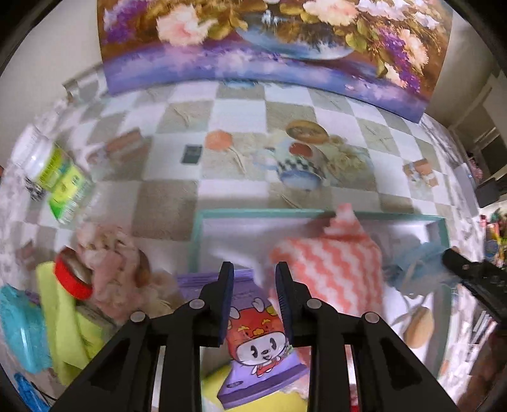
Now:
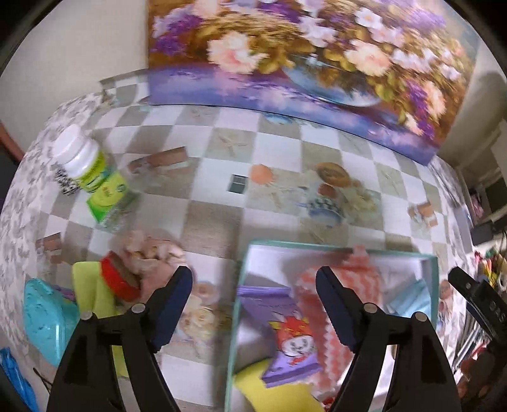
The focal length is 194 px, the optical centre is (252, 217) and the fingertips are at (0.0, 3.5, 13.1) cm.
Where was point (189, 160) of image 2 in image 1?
[142, 140]
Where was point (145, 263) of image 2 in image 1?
[96, 256]
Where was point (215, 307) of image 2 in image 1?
[173, 300]
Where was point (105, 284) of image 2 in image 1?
[60, 283]
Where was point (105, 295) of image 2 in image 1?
[64, 296]
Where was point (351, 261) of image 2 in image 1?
[336, 228]
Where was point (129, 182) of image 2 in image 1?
[85, 174]
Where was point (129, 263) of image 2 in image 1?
[83, 258]
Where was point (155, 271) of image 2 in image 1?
[105, 262]
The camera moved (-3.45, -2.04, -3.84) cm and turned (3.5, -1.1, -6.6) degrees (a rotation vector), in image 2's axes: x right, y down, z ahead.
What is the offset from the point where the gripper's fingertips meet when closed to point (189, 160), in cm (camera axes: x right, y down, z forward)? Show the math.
Same point in image 1: (142, 140)
Lens distortion: too large to triangulate
Estimated depth ~ 24.3 cm
Right of the camera ~ -8.5 cm
Down from the camera ~ -7.7 cm
From the fingertips = (right, down, depth) - fingertips = (-8.5, -7.7, 24.3) - (0.0, 3.5, 13.1) = (-8.5, -11.2, 11.2) cm
Would the fingertips close on that exact spot? no
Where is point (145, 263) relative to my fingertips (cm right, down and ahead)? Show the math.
Same point in image 1: (96, 256)
Lens distortion: too large to triangulate
Estimated depth ~ 17.0 cm
Right of the camera ~ -10.7 cm
Down from the camera ~ 4.6 cm
From the fingertips = (right, down, depth) - fingertips = (-10.7, 4.6, 17.0) - (0.0, 3.5, 13.1) = (-10.7, 1.1, 3.9) cm
Would the fingertips close on that exact spot? no
